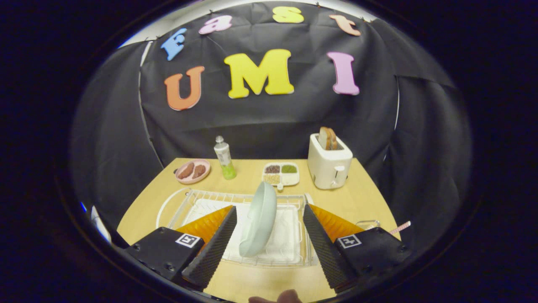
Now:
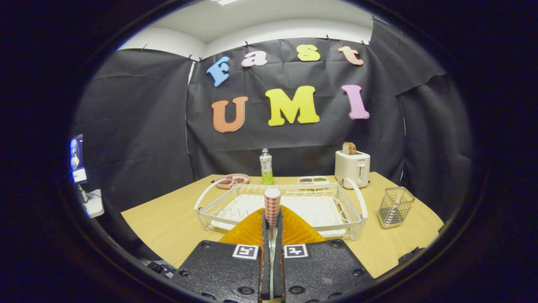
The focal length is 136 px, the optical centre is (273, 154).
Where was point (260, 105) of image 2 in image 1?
[218, 74]
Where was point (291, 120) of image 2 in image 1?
[257, 91]
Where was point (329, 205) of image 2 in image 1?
[292, 217]
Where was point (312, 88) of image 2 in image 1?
[287, 52]
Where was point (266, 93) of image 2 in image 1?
[226, 60]
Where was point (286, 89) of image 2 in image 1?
[251, 53]
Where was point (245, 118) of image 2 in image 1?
[202, 92]
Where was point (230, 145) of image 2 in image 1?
[189, 126]
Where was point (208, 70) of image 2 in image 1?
[163, 46]
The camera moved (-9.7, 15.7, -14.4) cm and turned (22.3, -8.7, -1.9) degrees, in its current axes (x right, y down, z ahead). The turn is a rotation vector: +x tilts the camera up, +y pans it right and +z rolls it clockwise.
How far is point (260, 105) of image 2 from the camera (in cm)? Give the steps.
In image 1: (218, 74)
Lens distortion: too large to triangulate
Estimated depth ≈ 92.1 cm
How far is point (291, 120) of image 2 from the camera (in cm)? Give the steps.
In image 1: (257, 91)
Lens distortion: too large to triangulate
Estimated depth ≈ 90.3 cm
